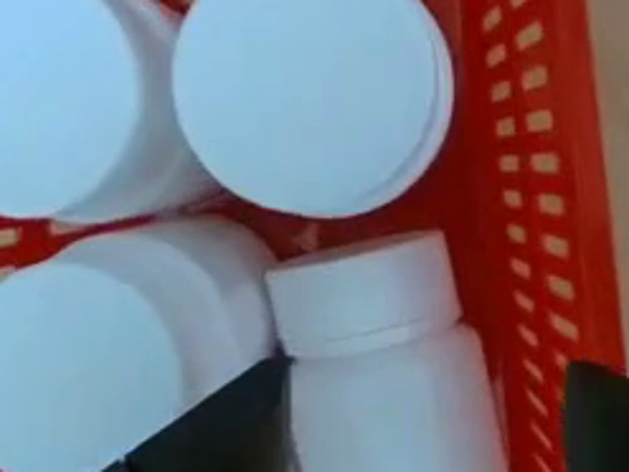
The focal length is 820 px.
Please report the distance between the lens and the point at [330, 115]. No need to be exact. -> about 11 cm
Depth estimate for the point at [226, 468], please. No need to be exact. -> about 8 cm
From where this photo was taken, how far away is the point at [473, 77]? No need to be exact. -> about 17 cm
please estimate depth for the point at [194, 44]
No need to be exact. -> about 11 cm
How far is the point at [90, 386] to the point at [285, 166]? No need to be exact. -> about 4 cm
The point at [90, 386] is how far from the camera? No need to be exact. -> about 12 cm
